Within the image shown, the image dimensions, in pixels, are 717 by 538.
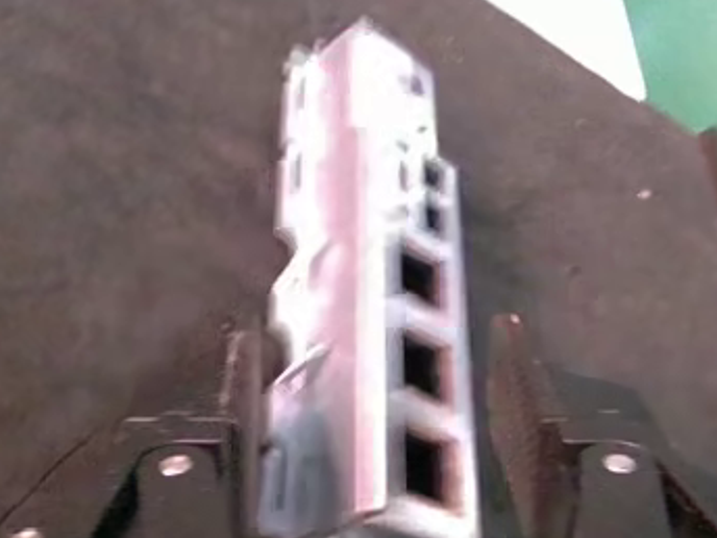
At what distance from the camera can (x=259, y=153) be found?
0.202 metres

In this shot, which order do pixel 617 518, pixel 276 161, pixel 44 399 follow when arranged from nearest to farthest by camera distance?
pixel 617 518, pixel 44 399, pixel 276 161

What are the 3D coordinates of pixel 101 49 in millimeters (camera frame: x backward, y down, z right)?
(-184, -44, -52)

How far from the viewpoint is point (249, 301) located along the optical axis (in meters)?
0.183

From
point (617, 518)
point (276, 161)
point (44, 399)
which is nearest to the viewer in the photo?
point (617, 518)

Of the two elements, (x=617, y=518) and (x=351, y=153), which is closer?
(x=617, y=518)

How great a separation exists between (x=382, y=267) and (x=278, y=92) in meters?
0.066

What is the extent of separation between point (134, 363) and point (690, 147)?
0.268 meters

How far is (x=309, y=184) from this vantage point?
7.52 inches

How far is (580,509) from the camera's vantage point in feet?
0.351

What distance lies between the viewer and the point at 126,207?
0.173 metres

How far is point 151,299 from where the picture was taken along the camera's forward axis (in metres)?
0.168

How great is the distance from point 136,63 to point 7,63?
0.093 feet

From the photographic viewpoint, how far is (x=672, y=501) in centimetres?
11.4

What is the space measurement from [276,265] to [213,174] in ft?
0.076

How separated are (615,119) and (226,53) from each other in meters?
0.170

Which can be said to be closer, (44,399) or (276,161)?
(44,399)

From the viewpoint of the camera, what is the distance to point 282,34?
0.223 metres

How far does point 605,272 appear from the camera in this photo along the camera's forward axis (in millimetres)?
282

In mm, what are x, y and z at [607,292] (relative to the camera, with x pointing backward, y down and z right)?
(-278, 8, 75)

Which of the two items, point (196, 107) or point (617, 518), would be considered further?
point (196, 107)

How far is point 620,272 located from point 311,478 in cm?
16.4

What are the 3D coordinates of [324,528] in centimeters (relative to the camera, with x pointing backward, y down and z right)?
(-14.7, 4.3, -0.6)
